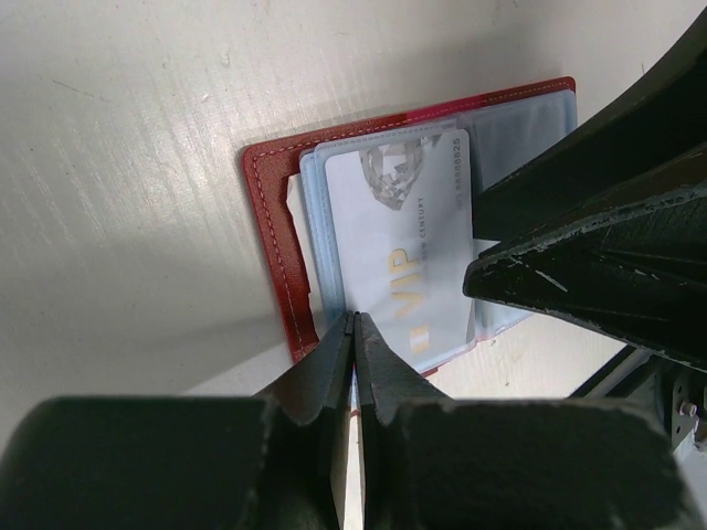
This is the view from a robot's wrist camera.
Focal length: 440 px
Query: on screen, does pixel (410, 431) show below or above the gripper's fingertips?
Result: below
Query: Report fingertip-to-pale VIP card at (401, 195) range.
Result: about 4.6 cm
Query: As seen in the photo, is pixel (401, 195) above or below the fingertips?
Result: above
